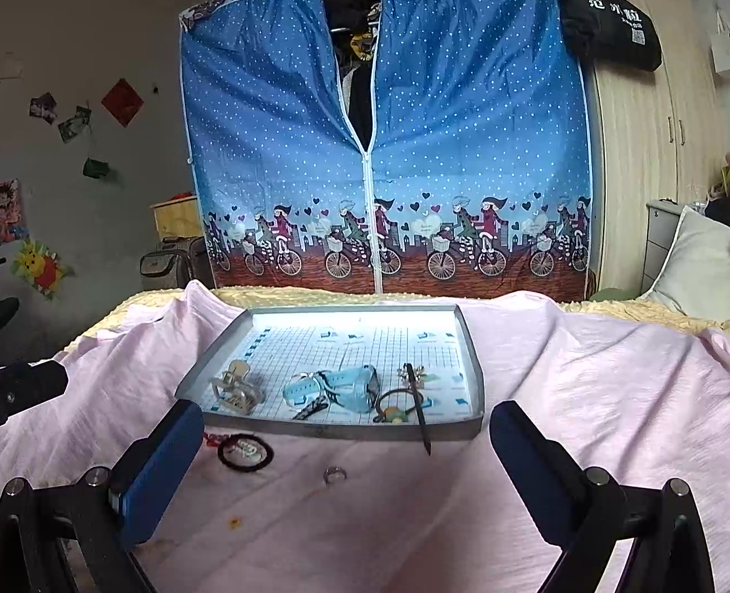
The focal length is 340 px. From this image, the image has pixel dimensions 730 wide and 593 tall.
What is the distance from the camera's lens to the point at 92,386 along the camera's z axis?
33.1cm

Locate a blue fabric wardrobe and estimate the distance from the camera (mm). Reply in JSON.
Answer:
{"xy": [386, 141], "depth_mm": 1036}

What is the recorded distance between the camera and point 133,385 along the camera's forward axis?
14.83 inches

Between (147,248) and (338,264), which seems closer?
(338,264)

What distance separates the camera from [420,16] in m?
0.821

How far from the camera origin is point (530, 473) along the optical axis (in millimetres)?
75

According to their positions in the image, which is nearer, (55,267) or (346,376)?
(346,376)

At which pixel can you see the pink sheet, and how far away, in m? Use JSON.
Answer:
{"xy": [603, 391], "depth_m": 0.312}

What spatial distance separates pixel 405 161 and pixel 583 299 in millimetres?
813

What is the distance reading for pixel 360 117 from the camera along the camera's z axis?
3.416 ft

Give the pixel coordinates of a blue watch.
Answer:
(342, 388)

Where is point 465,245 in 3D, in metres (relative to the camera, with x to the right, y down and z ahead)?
(0.327, -0.166, 1.071)

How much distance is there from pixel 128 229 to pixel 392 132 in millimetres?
2039

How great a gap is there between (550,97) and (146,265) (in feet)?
5.785

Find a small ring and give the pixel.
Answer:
[334,475]

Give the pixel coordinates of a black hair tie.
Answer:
(245, 452)

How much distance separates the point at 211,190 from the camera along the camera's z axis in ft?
4.094

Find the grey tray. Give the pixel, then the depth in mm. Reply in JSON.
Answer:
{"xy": [471, 366], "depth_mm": 389}

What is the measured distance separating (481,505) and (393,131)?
1068 millimetres

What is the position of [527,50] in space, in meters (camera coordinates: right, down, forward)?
(0.535, -0.791, 0.800)

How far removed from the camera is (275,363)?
452 millimetres

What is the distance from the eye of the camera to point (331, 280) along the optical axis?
1.251 m

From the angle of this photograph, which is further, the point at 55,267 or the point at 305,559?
the point at 55,267
